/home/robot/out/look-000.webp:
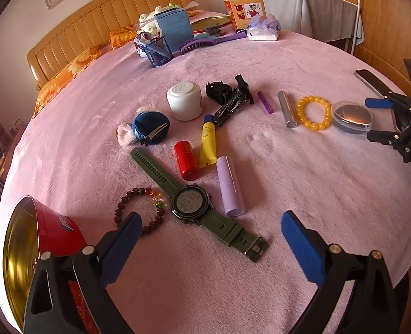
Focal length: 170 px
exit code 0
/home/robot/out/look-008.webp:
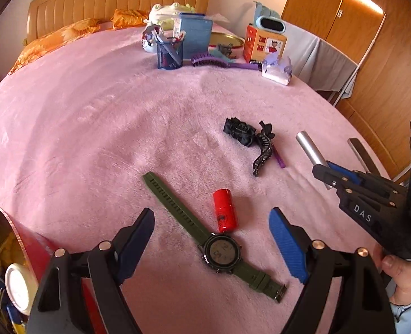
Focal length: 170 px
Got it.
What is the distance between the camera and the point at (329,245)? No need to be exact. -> It's roughly 198 millimeters from the lens.
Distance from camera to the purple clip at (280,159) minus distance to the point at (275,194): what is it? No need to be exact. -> by 42 millimeters
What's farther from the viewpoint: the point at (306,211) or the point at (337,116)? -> The farther one is the point at (337,116).
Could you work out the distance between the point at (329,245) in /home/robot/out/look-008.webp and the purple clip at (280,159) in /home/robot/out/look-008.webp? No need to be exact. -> Around 177 millimeters, point to point.
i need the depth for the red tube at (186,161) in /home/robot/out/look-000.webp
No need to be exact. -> Around 216 millimeters.
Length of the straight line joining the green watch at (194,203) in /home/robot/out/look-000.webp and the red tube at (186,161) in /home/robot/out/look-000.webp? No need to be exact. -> Looks like 55 millimeters.
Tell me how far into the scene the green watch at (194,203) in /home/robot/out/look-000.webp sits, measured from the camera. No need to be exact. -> Depth: 194 millimeters.
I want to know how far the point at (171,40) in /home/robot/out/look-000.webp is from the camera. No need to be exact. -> About 501 millimeters.
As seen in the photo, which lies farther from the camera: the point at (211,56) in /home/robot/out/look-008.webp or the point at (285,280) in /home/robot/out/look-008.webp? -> The farther one is the point at (211,56) in /home/robot/out/look-008.webp.
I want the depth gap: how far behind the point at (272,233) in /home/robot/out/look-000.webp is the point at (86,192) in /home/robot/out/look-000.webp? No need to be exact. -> Just about 82 millimeters.
